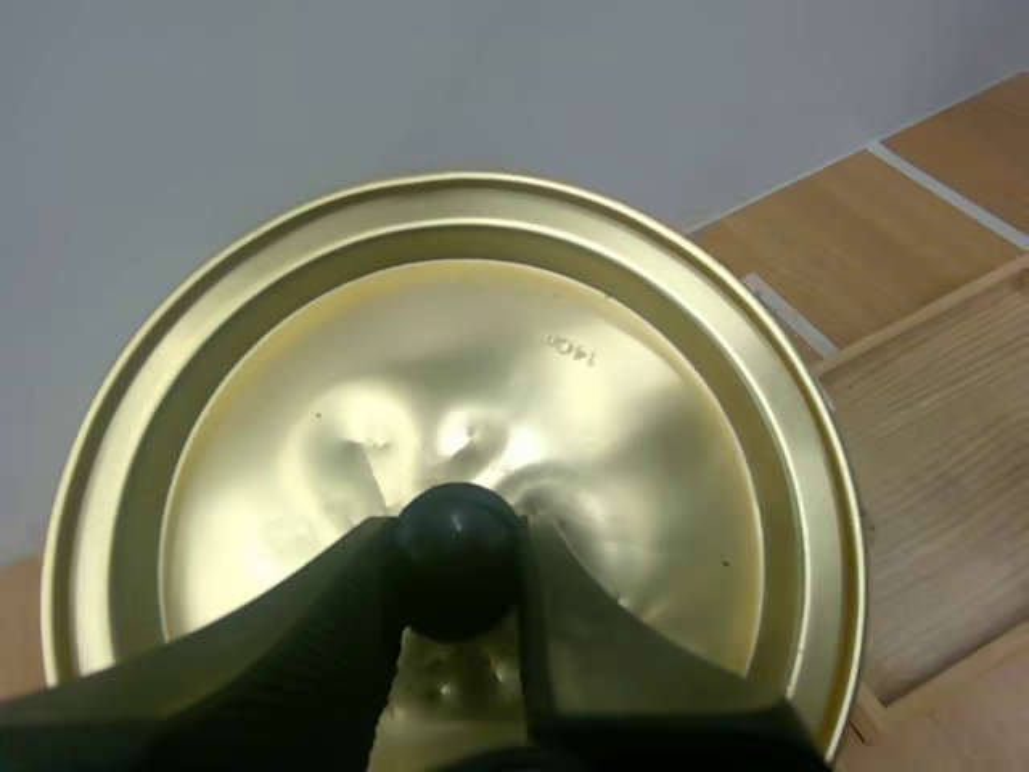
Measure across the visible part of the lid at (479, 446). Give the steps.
Physical span ≈ 16.4 cm
Opposite edges: (91, 410), (851, 482)
Span in pixels = √((851 - 91)² + (482 - 410)²) = 763 px
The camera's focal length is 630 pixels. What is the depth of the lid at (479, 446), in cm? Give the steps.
Distance from the camera = focal length × physical span / span in pixels = 630 × 16.4 / 763 = 13.5 cm
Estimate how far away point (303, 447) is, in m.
0.145
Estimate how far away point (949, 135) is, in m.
0.482
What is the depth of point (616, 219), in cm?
14.3
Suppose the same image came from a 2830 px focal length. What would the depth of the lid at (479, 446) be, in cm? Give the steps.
Distance from the camera = focal length × physical span / span in pixels = 2830 × 16.4 / 763 = 60.8 cm
